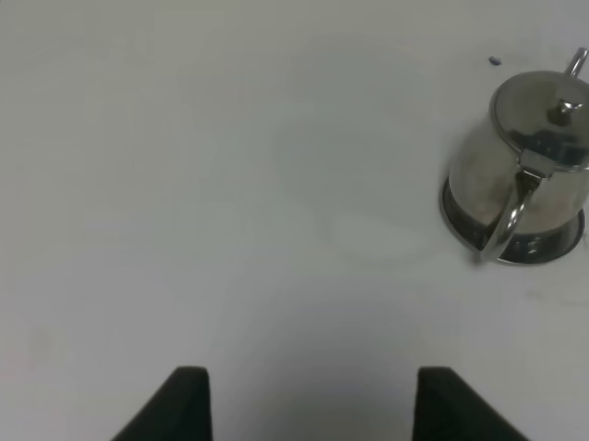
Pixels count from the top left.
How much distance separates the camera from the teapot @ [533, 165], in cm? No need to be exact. 36
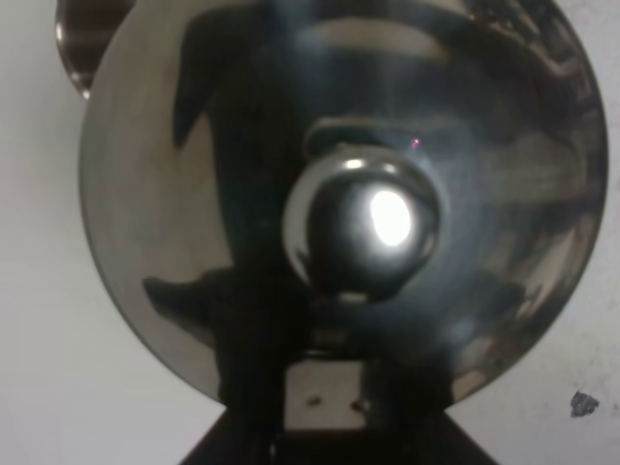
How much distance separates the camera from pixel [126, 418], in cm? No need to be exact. 34
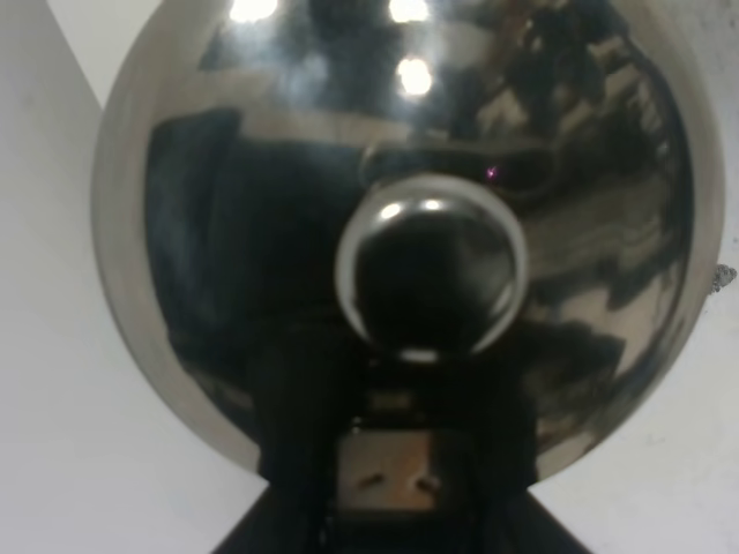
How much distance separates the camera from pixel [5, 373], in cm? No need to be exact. 33
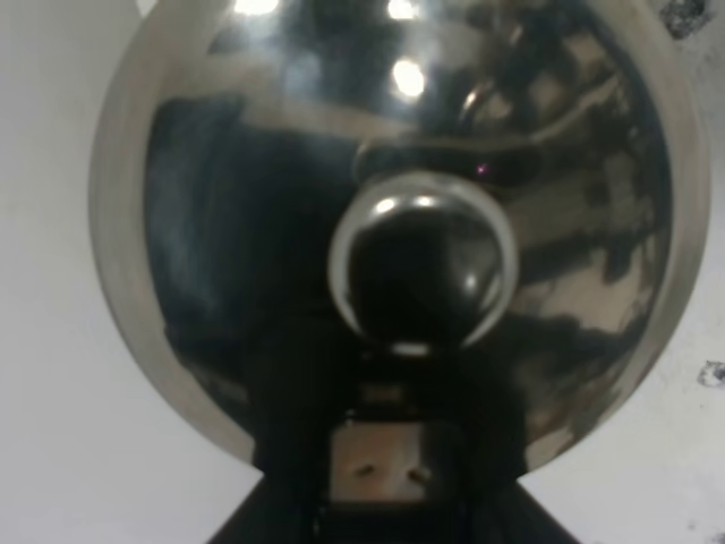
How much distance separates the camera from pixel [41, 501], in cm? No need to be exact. 30
